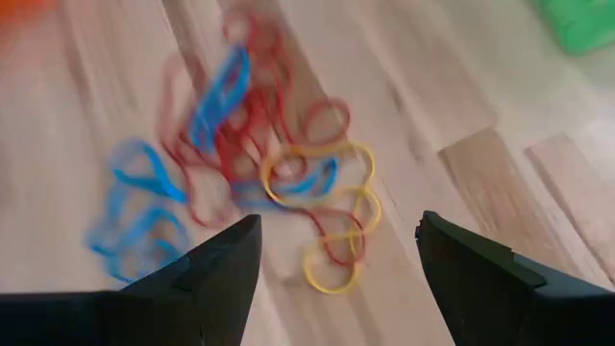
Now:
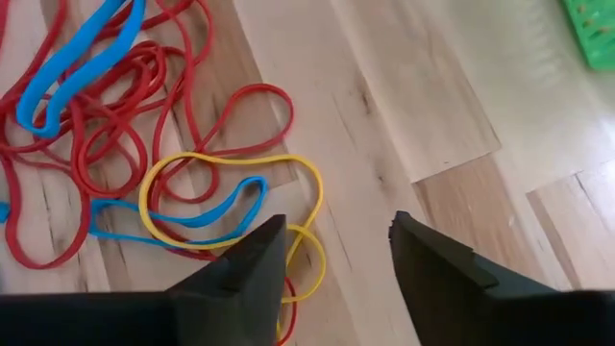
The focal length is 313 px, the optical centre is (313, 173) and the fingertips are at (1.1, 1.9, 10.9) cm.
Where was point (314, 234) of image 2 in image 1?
[370, 191]
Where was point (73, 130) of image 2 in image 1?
[218, 145]
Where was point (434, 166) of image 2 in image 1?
[450, 139]
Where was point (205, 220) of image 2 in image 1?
[301, 189]
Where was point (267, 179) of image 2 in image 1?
[337, 159]
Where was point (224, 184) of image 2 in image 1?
[310, 166]
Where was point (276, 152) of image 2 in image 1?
[341, 142]
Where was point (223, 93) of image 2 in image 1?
[302, 108]
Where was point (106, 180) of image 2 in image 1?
[238, 171]
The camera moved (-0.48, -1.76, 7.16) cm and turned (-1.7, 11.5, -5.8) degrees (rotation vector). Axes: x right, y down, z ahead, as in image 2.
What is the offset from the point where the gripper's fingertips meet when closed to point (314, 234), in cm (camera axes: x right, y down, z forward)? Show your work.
Same point in image 1: (370, 191)
Lens distortion: small
Without the rotation = (370, 191) rotated by (1.7, -11.5, 5.8) degrees = (305, 184)
Shift in y = 184 − 234 = -50 px
Pixels from centre = 184 − 173 = 11 px
Depth = (focal length × move down − pixels from centre × move ahead) / shift = (313 × (-1.76) − 11 × 7.16) / (-50) = (-550.88 − 78.76) / (-50) = -629.64 / (-50) = 12.6 cm
Right of the camera = (x − centre x) × depth / focal length = (314 − 313) × 12.6 / 313 = 0.0 cm
Down from the camera = (y − centre y) × depth / focal length = (234 − 173) × 12.6 / 313 = 2.5 cm
From the fingertips = (right, down, depth) − fingertips = (0.0, 2.5, 12.6) − (1.1, 1.9, 10.9) = (-1.1, 0.6, 1.7) cm
Would the fingertips close on that exact spot? maybe
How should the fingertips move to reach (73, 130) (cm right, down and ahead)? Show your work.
Same point in image 1: (218, 145)
Lens distortion: small
Without the rotation = (218, 145) rotated by (1.7, -11.5, 5.8) degrees = (148, 119)
Shift in x = 148 − 73 = 75 px
Pixels from centre = 148 − 313 = -165 px
Depth = (focal length × move right − pixels from centre × move ahead) / shift = (313 × (-0.48) − (-165) × 7.16) / 75 = (-150.24 − (-1181.4)) / 75 = 1031.16 / 75 = 13.7 cm
Right of the camera ≈ -10.7 cm
Down from the camera ≈ -1.9 cm
From the fingertips = (right, down, depth) − fingertips = (-10.7, -1.9, 13.7) − (1.1, 1.9, 10.9) = (-11.8, -3.8, 2.8) cm
Would the fingertips close on that exact spot? no
